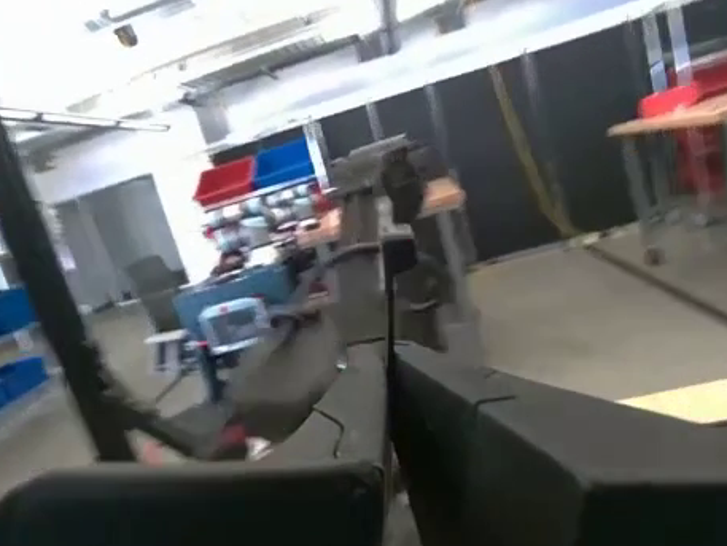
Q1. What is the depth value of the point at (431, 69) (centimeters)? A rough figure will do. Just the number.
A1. 441

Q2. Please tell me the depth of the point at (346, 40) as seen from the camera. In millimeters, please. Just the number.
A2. 4516

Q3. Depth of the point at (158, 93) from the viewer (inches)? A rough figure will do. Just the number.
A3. 185

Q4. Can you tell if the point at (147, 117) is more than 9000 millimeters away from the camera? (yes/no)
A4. No

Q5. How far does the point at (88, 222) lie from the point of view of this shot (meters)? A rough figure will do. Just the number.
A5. 4.59

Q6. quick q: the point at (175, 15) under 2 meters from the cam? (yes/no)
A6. No

